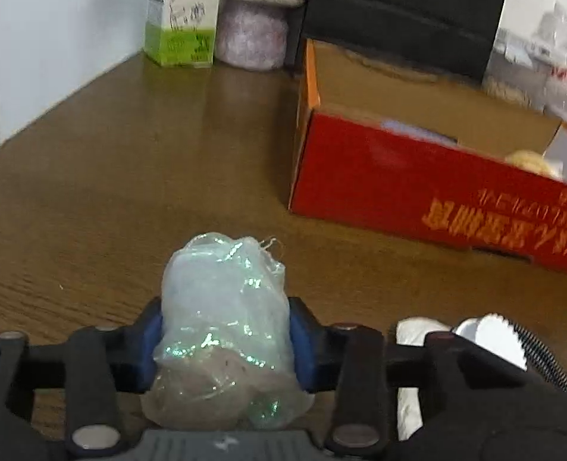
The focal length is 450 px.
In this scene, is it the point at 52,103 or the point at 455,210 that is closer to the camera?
the point at 455,210

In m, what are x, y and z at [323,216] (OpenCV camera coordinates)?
(0.026, -0.009, 0.286)

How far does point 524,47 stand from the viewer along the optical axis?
51.4 centimetres

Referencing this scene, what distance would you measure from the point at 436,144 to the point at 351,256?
0.08 metres

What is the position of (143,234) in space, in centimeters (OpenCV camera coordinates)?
(-7.8, 0.3, 23.9)

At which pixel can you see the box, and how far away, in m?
(438, 189), 0.267 m

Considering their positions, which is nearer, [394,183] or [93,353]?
[93,353]

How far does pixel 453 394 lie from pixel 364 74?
16.71 inches

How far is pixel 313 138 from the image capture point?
0.25 metres

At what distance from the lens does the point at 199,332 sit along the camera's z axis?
0.371 feet

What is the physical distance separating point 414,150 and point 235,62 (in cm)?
37.9

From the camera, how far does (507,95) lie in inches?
22.09

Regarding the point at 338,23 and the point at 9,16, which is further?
the point at 9,16

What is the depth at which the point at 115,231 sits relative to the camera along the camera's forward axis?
236 mm

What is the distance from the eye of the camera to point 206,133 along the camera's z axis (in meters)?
0.37

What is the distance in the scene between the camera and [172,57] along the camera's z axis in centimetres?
50.6

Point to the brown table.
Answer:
(87, 219)

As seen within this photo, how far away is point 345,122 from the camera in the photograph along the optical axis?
24.6 centimetres

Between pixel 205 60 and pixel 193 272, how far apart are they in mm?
471
